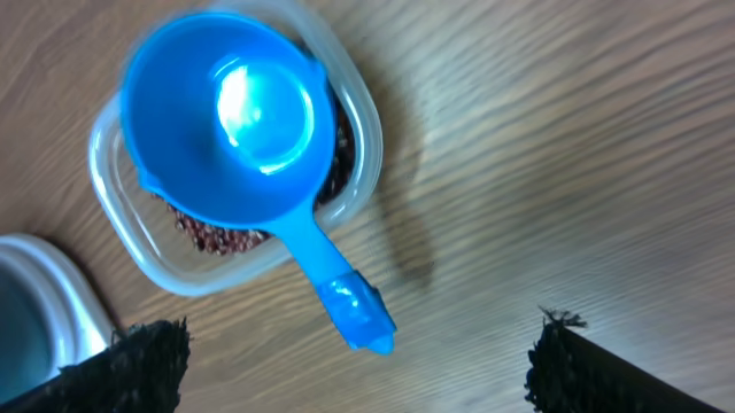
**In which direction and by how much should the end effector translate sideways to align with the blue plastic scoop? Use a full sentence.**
The left-right offset of the blue plastic scoop with respect to the end effector is 6.3 cm left.

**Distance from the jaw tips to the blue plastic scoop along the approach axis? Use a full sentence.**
Ignoring sideways offset, the blue plastic scoop is ahead of the fingertips along the tool axis by 10.0 cm.

